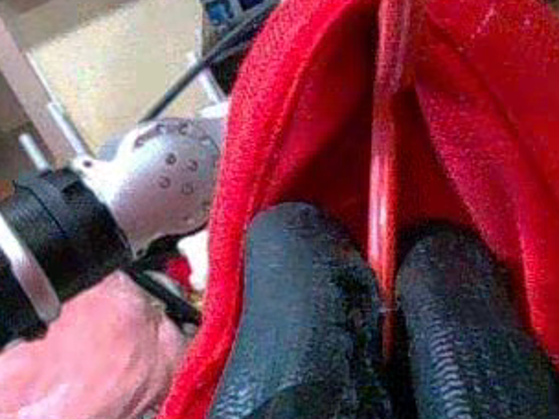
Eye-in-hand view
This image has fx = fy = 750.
Distance of the surface at 164,350 from the lens?
[A] 24 centimetres
[B] 199 centimetres
[C] 98 centimetres
[D] 48 centimetres
Answer: [C]
Distance of the surface at 331,52 from the lens?
[A] 14 centimetres
[B] 10 centimetres
Answer: [B]
Distance of the surface at 521,186 from the lens?
[A] 16 centimetres
[B] 6 centimetres
[C] 3 centimetres
[D] 10 centimetres
Answer: [D]
Distance of the surface at 13,412 from the lens?
[A] 130 centimetres
[B] 87 centimetres
Answer: [B]
